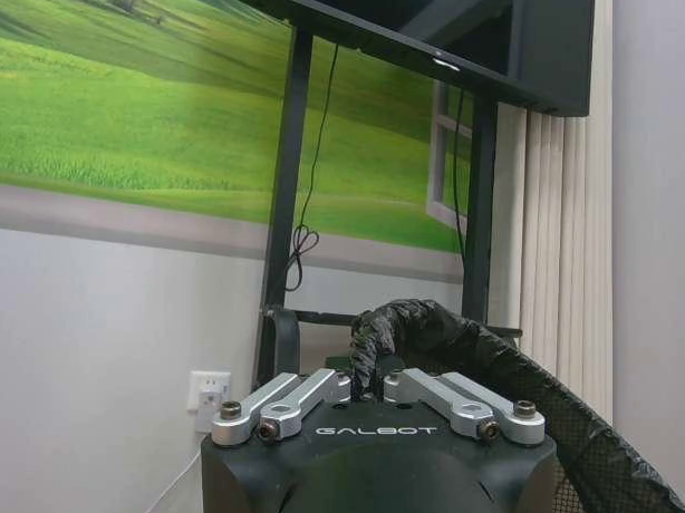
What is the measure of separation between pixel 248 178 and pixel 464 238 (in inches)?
22.88

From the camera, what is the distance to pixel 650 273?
3.892 ft

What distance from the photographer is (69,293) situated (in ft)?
2.813

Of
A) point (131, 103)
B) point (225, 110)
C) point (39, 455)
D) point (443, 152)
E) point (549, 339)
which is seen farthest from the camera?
point (443, 152)

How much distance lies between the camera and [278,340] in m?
0.763

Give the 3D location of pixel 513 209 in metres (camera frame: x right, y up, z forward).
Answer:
(0.442, 0.123, 1.141)

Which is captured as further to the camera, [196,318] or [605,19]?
[605,19]

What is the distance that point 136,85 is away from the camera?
933mm

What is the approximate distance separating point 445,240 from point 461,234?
4.8 cm

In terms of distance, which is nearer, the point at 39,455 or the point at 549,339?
the point at 39,455

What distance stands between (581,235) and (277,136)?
2.821 feet

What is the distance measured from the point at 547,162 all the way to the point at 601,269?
0.341 metres

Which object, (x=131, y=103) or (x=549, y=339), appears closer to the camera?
(x=131, y=103)

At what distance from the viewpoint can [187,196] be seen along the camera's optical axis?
3.142ft

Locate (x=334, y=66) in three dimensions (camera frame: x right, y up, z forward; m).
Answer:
(-0.022, 0.480, 1.113)

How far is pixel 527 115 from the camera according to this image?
118.8 cm

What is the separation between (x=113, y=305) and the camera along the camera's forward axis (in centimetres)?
88.5

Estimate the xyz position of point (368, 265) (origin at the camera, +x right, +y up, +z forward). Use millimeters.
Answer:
(65, -24, 1115)

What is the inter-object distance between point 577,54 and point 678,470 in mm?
1068

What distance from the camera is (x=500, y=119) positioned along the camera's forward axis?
1.242 metres

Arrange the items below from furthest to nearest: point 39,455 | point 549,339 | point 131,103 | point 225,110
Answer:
1. point 549,339
2. point 225,110
3. point 131,103
4. point 39,455

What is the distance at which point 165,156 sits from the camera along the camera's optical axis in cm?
94.6

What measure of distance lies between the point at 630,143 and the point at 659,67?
21.1cm
